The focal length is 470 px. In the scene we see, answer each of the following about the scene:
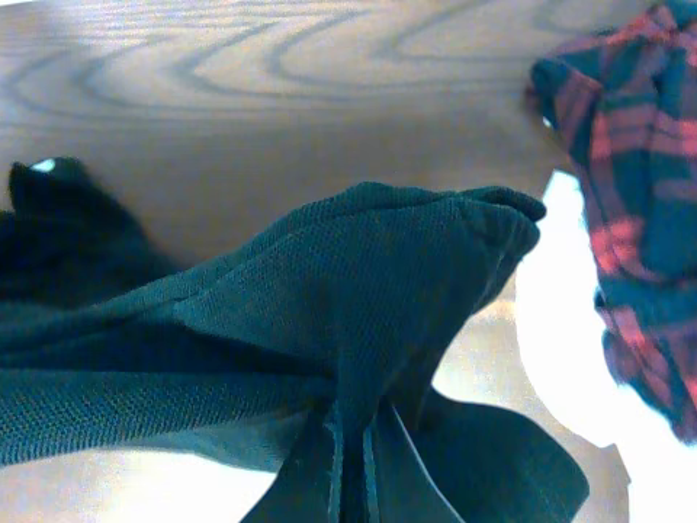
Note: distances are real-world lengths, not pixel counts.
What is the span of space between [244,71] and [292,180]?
0.119m

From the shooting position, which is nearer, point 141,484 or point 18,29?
point 141,484

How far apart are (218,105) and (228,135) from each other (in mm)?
33

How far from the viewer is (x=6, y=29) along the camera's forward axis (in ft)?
1.632

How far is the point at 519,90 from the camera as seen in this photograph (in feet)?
1.288

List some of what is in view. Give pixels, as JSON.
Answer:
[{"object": "black shirt", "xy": [372, 276]}]

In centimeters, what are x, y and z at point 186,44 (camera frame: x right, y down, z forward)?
(-15.7, -21.1, 45.6)

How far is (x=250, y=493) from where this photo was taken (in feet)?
1.274

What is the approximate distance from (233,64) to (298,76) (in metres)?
0.067

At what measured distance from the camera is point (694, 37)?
32.4 centimetres

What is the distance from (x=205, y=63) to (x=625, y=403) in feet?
1.489

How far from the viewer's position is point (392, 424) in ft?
0.254

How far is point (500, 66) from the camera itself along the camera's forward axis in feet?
1.308

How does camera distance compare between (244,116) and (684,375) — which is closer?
(684,375)

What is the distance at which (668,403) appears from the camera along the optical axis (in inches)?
11.82

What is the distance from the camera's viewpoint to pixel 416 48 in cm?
41.4

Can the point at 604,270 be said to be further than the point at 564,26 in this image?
No

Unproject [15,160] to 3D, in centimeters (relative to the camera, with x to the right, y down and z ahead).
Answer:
(-33.6, -10.2, 47.3)
